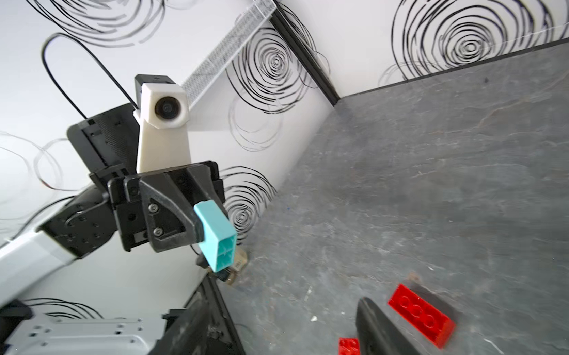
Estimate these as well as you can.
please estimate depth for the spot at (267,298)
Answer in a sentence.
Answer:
Along the camera's viewing axis, the spot at (267,298) is 49.2 centimetres out.
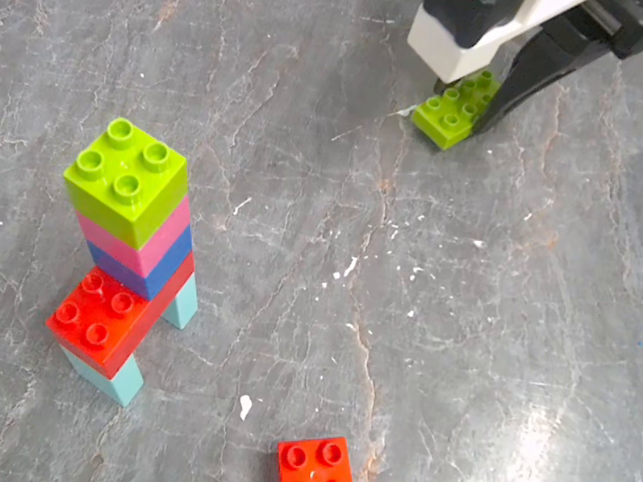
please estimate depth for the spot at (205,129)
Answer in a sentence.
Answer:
Along the camera's viewing axis, the spot at (205,129) is 35.3 centimetres out.
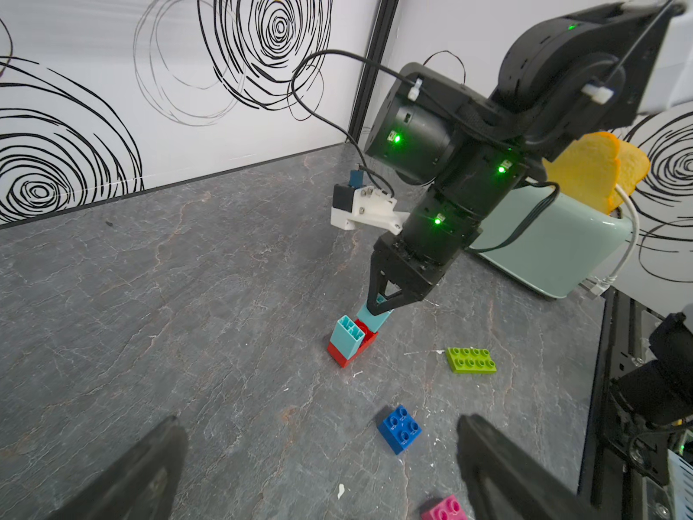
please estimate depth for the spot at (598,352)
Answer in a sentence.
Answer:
Along the camera's viewing axis, the spot at (598,352) is 52.1 centimetres out.
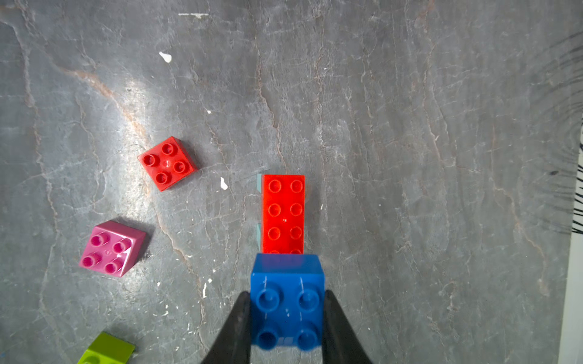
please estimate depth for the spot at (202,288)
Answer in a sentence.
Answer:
Along the camera's viewing axis, the spot at (202,288) is 19.8 centimetres out.
